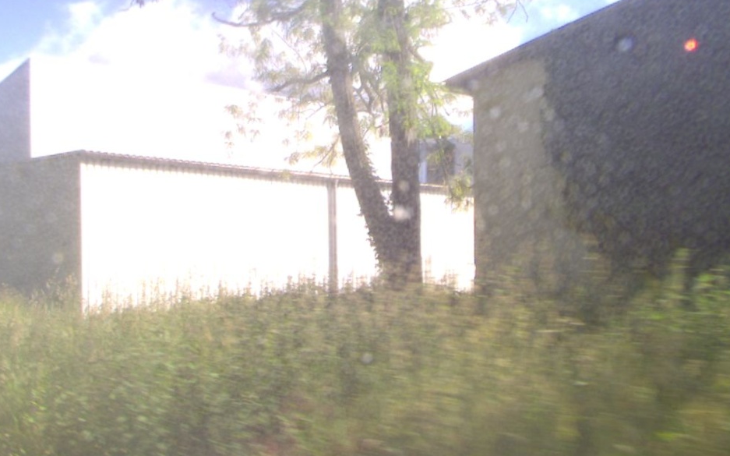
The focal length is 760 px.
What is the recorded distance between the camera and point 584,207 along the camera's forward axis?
36.7ft

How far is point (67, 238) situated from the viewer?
19.6m

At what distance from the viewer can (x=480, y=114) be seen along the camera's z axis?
42.6 feet

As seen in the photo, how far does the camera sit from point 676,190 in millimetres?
10262

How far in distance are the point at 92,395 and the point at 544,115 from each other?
28.6 ft

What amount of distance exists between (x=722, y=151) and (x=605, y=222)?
5.81 feet

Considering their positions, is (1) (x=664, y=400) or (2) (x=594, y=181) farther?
(2) (x=594, y=181)

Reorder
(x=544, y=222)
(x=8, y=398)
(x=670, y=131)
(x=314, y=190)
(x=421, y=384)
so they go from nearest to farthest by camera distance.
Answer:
(x=421, y=384) < (x=8, y=398) < (x=670, y=131) < (x=544, y=222) < (x=314, y=190)

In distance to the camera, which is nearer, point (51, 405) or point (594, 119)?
point (51, 405)

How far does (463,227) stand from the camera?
26.8 meters

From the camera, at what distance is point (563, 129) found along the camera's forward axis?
11.4 m

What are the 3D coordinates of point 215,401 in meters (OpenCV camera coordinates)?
(-0.98, 1.09, 4.90)

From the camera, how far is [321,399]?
14.6 feet

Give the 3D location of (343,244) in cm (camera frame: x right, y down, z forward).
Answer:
(-67, 50, 2356)

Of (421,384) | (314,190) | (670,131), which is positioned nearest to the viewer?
(421,384)

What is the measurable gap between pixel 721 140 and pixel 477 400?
277 inches

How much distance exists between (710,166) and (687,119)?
34.0 inches

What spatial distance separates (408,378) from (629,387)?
1.38m

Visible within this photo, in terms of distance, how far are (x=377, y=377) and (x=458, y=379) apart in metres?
0.67

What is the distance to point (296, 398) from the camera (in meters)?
4.35

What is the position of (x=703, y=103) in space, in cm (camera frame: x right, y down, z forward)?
(427, -149, 992)

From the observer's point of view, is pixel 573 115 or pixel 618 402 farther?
pixel 573 115

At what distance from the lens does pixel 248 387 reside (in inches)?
171
